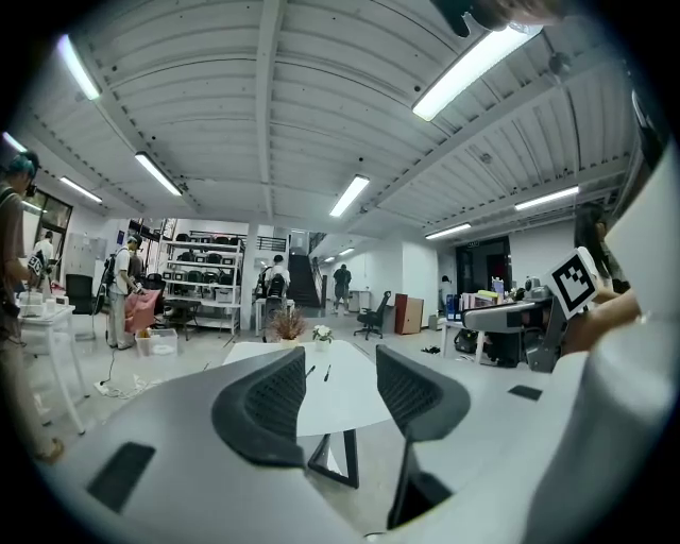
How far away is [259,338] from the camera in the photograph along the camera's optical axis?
9.090 feet

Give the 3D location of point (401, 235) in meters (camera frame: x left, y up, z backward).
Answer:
(-1.530, 0.929, -3.921)

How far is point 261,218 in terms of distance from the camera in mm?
3537

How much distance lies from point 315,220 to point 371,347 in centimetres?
323.5

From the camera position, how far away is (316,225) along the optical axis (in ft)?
13.151

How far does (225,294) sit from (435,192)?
175.97 inches

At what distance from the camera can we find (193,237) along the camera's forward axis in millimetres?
2691

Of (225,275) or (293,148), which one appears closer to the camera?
(293,148)

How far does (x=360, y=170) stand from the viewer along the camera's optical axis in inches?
84.31

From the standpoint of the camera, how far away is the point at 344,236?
4.784 m

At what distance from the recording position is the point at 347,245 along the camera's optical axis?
4892 mm

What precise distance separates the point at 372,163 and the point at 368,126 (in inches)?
23.57

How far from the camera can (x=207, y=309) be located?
2.915 meters

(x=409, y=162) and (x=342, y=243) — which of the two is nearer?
(x=409, y=162)

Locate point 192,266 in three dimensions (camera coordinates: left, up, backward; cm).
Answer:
(311.1, 11.1, -265.1)

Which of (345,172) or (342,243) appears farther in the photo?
(342,243)

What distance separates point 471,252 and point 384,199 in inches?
151.29

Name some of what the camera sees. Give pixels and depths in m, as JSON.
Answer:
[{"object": "table", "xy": [345, 409], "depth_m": 0.403}]
